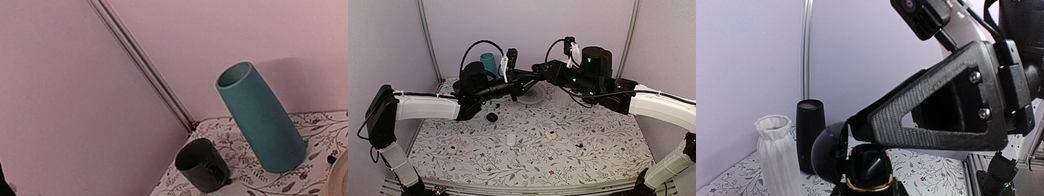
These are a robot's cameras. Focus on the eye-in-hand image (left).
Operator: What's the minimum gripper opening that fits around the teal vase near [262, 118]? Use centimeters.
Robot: It measures about 8.6 centimeters.
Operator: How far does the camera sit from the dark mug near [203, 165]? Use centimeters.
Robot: 60.3 centimeters from the camera.
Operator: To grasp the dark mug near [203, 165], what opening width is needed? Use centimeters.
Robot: Close to 8.3 centimeters.
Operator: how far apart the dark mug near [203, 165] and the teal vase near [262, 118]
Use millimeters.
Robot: About 160 millimeters.
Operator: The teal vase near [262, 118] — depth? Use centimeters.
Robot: Around 51.6 centimeters.
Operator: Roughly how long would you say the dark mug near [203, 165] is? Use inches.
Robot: I'd guess 4.6 inches.
